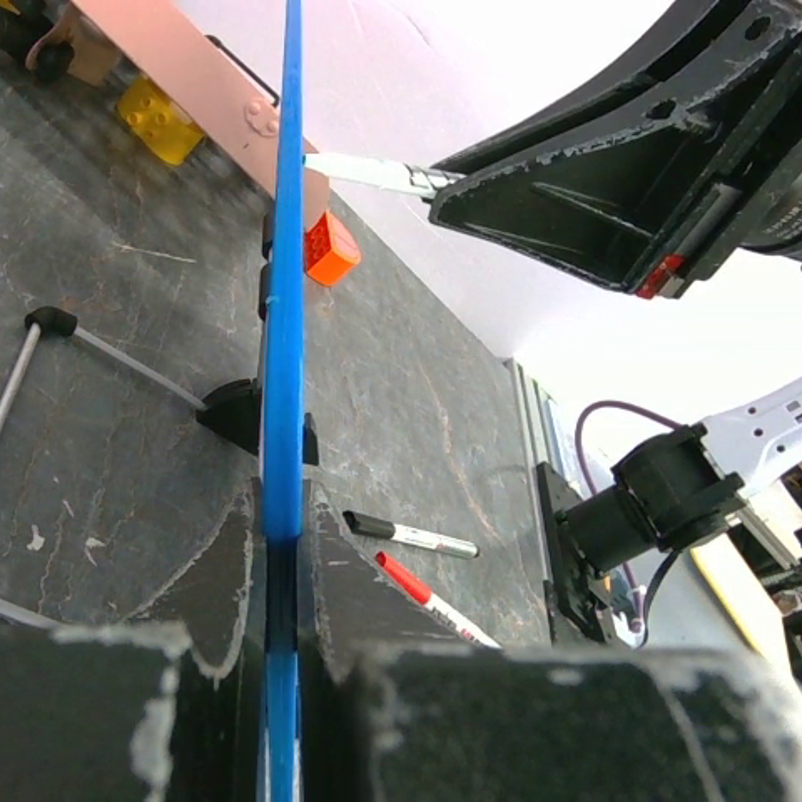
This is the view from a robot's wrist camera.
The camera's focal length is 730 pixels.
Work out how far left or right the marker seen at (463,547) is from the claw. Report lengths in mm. Right by 118 millimeters.
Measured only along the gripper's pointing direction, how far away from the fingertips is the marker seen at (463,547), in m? 0.161 meters.
